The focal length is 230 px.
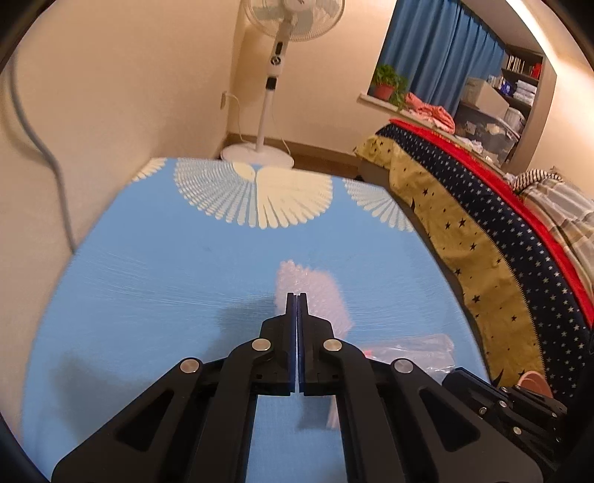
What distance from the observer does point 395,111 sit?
3.981 feet

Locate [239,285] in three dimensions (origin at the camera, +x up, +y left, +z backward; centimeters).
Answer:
(-4.0, 5.4, -20.7)

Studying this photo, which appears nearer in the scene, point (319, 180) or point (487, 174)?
point (319, 180)

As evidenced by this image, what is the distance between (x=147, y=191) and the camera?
0.27 metres

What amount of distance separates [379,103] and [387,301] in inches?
55.07

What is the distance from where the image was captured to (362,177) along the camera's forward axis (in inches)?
40.78

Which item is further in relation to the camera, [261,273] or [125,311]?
[261,273]

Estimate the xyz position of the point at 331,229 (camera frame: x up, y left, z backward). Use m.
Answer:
(0.017, -0.046, -0.305)

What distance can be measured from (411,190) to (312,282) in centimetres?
60.3

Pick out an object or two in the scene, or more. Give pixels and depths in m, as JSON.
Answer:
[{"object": "standing fan", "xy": [276, 67], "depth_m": 0.828}, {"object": "blue table cloth", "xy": [148, 282], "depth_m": 0.176}, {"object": "star-patterned cover", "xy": [482, 237], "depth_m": 0.401}, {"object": "white bubble-wrap sheet", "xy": [316, 290], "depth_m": 0.224}]

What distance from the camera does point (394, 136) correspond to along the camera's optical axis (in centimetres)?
78.8

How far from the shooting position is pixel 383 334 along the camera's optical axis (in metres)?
0.20

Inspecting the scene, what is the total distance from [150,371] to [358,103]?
1505 mm

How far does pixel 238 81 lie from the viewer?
39.67 inches

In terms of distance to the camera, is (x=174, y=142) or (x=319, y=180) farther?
(x=174, y=142)

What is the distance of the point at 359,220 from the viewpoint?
0.34 m

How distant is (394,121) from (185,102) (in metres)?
0.83

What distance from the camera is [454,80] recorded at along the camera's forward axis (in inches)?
57.44
